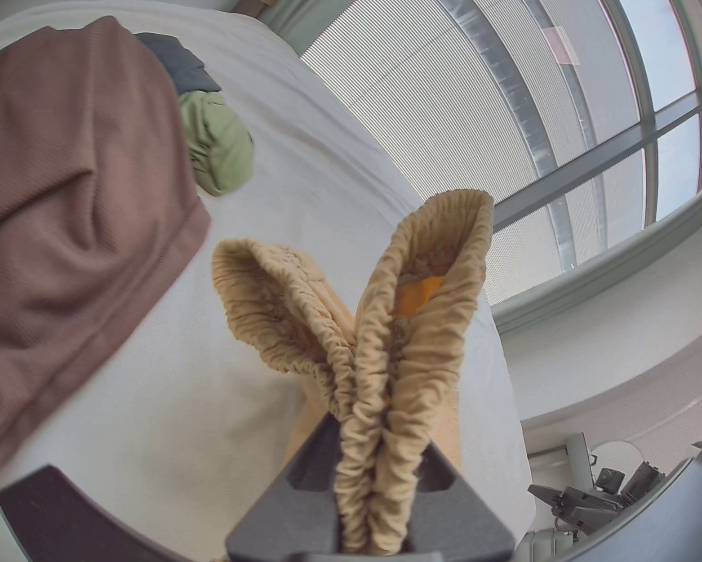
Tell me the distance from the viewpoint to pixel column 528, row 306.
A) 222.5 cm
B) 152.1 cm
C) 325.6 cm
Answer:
B)
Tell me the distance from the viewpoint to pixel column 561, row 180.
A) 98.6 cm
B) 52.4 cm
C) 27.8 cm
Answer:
A)
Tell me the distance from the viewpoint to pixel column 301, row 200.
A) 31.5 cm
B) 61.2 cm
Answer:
A)
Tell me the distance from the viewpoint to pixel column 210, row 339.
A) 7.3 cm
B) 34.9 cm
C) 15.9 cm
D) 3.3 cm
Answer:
C)
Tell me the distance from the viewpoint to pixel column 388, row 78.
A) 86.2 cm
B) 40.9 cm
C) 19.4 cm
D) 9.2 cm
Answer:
A)
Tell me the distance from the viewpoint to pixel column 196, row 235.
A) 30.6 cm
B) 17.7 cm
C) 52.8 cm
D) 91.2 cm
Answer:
B)
